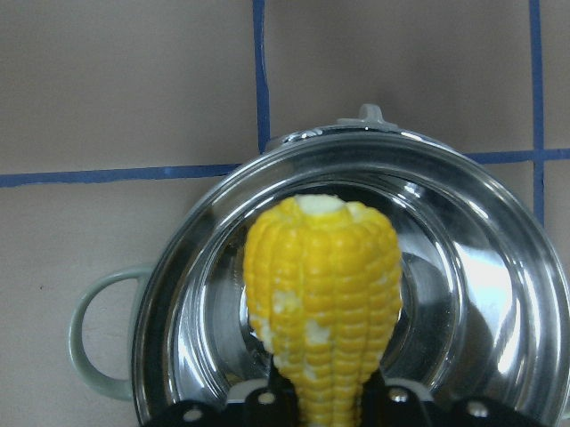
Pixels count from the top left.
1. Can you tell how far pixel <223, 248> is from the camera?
Its depth is about 22.9 cm.
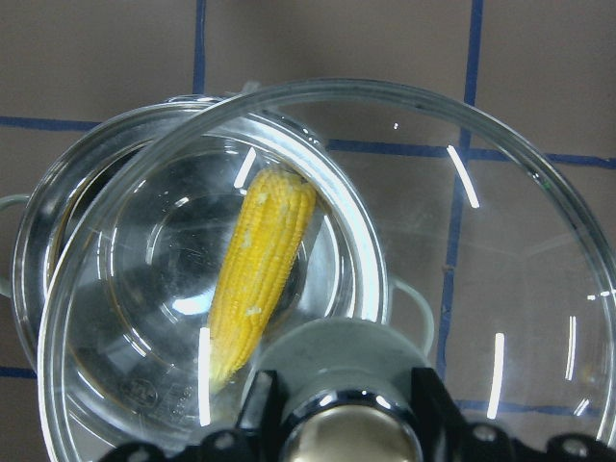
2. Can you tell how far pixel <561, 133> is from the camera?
Its depth is about 39.9 cm.
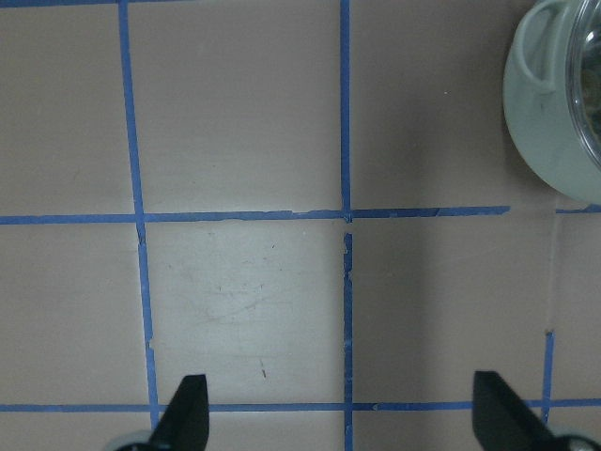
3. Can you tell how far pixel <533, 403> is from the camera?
Its depth is about 52.9 cm.
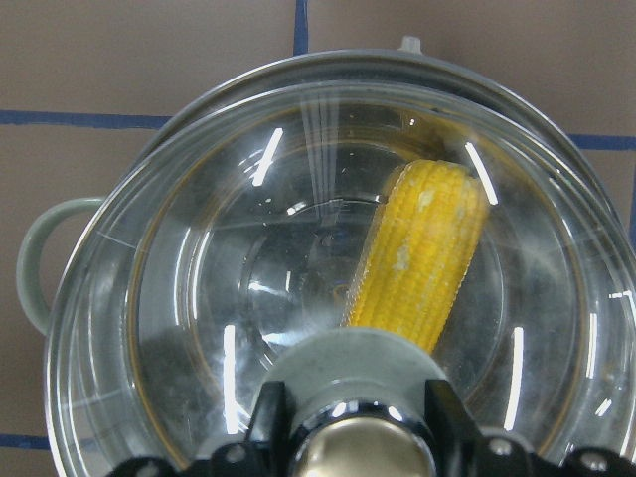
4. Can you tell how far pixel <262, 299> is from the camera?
Its depth is about 26.5 cm.
